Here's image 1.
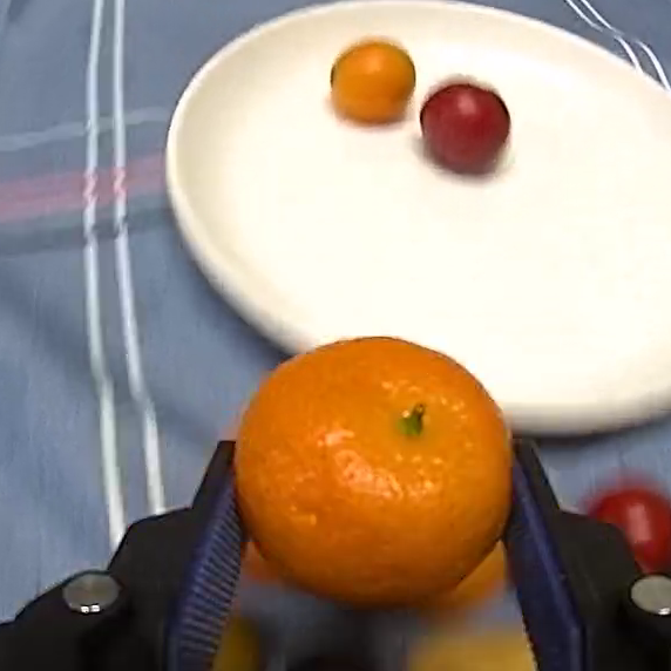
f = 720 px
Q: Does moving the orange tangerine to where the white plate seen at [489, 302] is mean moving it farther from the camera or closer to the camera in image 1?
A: farther
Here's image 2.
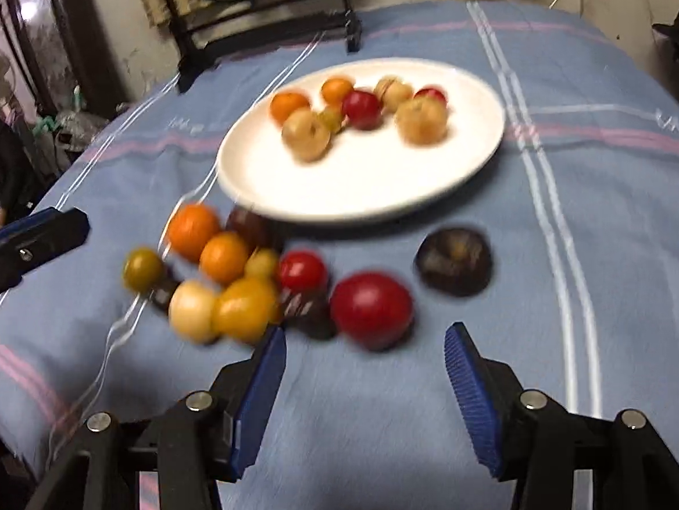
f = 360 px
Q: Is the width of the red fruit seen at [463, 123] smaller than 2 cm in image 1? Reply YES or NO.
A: NO
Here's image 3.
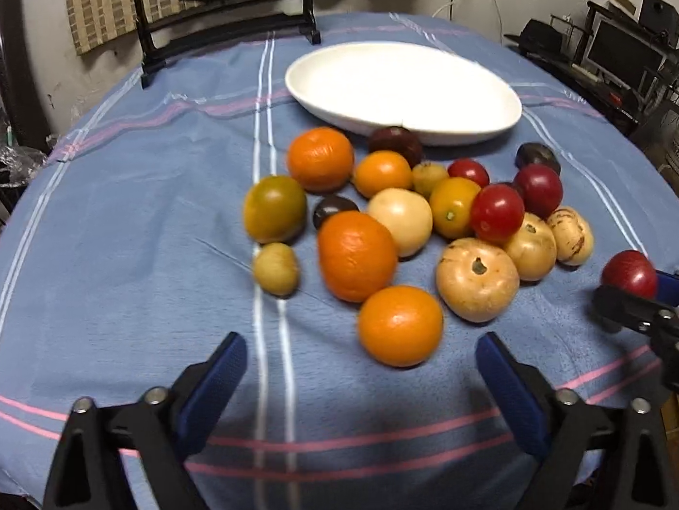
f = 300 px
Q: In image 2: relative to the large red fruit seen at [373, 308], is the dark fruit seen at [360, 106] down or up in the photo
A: up
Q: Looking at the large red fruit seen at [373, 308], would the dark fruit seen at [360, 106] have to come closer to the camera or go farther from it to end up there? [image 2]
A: closer
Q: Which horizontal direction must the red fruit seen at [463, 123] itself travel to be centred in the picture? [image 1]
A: left
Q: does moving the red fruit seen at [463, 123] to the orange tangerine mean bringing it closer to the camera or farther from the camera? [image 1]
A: closer
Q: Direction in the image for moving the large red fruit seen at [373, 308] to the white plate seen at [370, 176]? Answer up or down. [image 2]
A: up
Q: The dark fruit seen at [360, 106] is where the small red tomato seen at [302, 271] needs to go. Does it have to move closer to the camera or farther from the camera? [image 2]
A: farther
